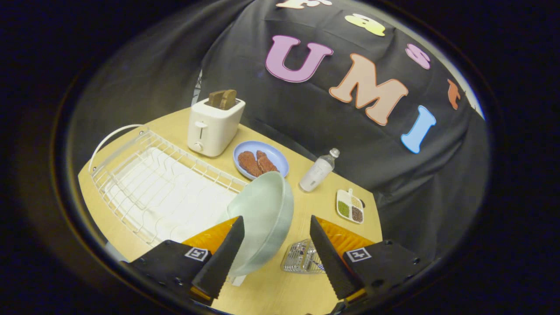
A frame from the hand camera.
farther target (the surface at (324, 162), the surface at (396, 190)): the surface at (396, 190)
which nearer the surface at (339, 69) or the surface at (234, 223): the surface at (234, 223)
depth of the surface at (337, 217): 45.5 cm
